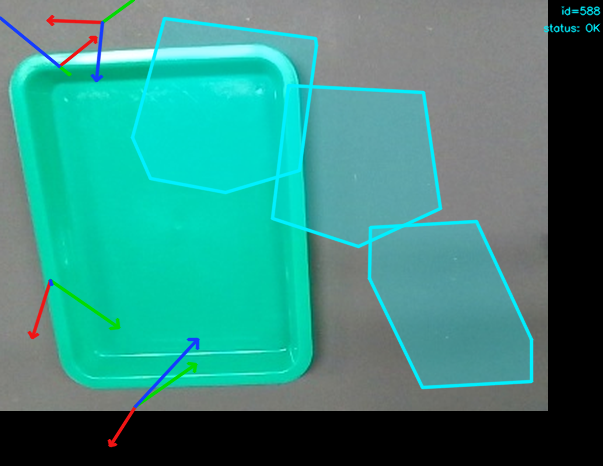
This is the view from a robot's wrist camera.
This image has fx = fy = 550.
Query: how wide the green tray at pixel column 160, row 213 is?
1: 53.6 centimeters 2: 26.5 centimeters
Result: 2
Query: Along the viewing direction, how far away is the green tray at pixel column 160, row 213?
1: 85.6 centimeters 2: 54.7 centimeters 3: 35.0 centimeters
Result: 2
